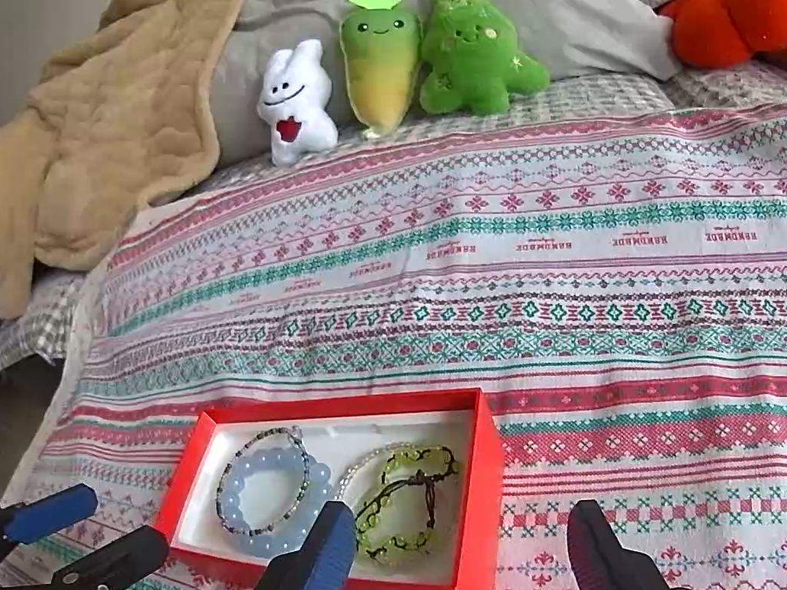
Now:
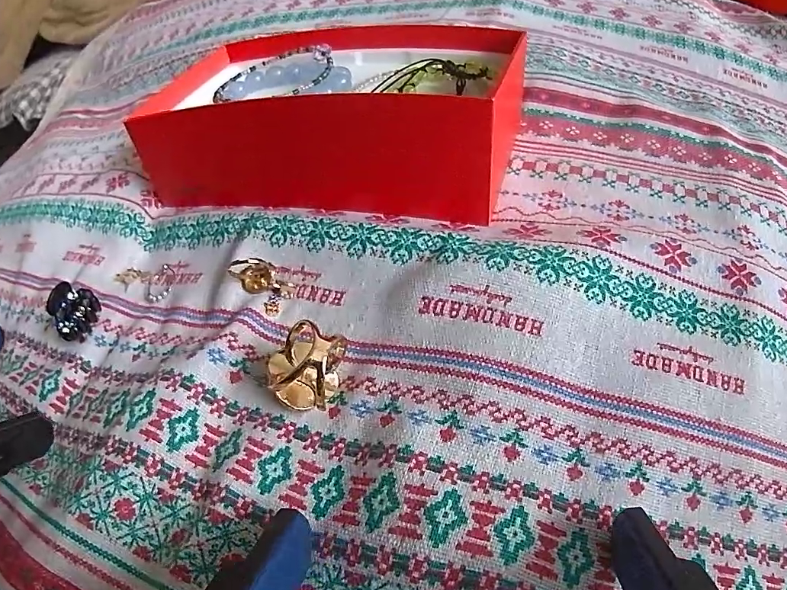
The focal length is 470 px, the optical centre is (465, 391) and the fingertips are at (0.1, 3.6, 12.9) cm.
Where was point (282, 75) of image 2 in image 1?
[268, 461]
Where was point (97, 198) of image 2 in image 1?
[155, 578]
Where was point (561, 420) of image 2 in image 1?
out of view
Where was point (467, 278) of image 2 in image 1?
out of view
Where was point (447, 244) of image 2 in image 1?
out of view
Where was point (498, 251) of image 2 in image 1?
out of view
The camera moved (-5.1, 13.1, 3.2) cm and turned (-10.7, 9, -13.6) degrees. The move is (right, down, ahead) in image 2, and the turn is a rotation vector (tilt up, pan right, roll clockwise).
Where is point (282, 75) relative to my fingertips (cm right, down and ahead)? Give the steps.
Match in image 1: (268, 461)
Lens distortion: too large to triangulate
Depth ~ 19.3 cm
Right of the camera ~ -9.7 cm
Down from the camera ~ -16.8 cm
From the fingertips = (right, down, depth) - fingertips = (-9.7, -16.8, 19.3) - (0.1, 3.6, 12.9) = (-9.8, -20.4, 6.4) cm
If I closed now, would that point be between the fingertips? no
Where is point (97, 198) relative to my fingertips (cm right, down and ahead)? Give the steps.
Match in image 1: (155, 578)
Lens distortion: too large to triangulate
Depth ~ 18.7 cm
Right of the camera ~ -20.7 cm
Down from the camera ~ -10.9 cm
From the fingertips = (right, down, depth) - fingertips = (-20.7, -10.9, 18.7) - (0.1, 3.6, 12.9) = (-20.8, -14.5, 5.8) cm
If I closed now, would that point be between the fingertips? no
